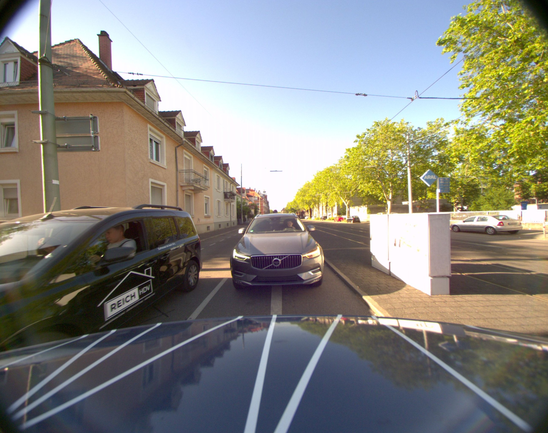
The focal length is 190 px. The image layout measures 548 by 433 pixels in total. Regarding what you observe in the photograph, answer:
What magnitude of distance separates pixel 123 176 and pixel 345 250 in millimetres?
10930

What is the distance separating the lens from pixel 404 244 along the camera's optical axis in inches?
150

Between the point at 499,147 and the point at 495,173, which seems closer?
the point at 499,147

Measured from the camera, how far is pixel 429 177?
2356 centimetres

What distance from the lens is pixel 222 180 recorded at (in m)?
25.6

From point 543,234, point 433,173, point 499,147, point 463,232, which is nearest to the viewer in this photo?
point 543,234

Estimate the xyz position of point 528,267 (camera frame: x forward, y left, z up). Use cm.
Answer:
(523, -689, -132)

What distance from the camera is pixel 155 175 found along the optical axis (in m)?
11.6

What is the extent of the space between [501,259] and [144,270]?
9.81 meters

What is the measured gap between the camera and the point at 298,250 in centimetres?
373

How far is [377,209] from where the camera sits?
43.6 meters

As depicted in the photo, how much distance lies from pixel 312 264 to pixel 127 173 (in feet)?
33.8

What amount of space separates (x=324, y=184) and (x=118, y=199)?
3957cm

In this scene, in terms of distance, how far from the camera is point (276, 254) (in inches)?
140

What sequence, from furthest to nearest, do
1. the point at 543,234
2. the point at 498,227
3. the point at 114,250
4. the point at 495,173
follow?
1. the point at 495,173
2. the point at 498,227
3. the point at 543,234
4. the point at 114,250

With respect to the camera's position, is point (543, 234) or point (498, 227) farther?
point (498, 227)

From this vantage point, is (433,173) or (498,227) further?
(433,173)

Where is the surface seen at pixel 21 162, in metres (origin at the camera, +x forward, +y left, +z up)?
(9.20, 12.12, 2.70)

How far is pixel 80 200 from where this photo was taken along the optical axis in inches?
363

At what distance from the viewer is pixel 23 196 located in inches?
363

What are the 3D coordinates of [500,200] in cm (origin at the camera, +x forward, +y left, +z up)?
(2041, -2386, 192)

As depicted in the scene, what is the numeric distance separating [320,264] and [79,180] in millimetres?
11922

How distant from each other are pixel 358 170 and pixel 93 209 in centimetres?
3385
